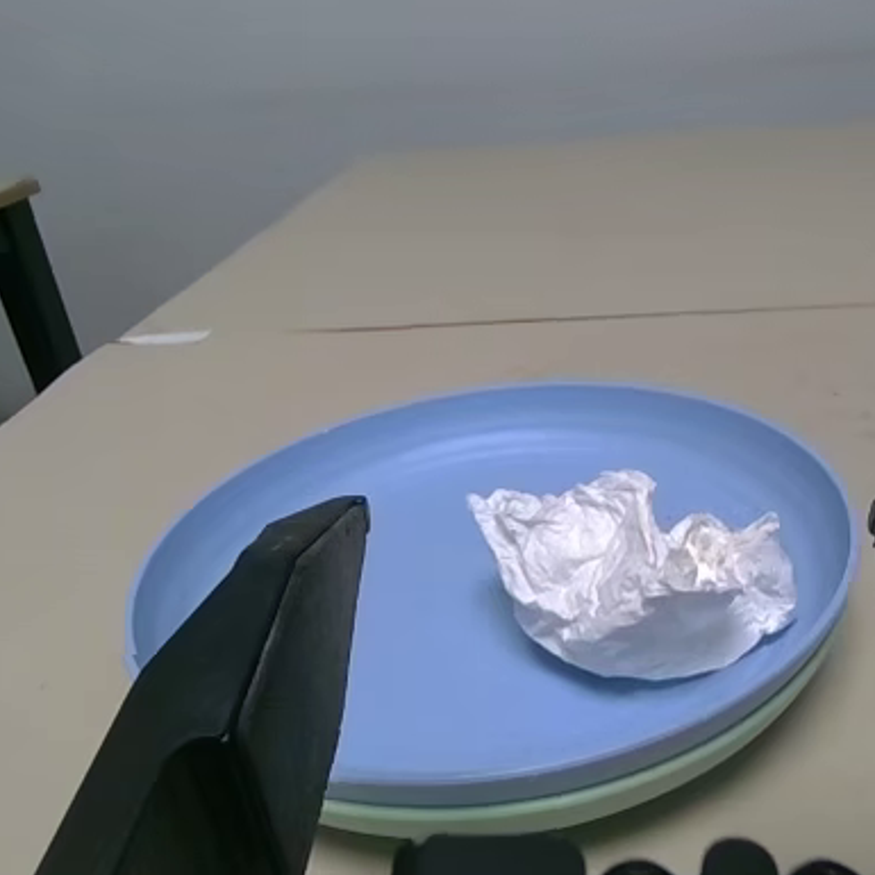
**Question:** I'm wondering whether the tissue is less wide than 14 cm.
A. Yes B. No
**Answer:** A.

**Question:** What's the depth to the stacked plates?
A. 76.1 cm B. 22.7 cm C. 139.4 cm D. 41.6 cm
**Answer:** B.

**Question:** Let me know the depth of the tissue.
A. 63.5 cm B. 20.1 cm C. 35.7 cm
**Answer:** B.

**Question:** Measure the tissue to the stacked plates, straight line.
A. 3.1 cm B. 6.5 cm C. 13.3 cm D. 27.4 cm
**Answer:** B.

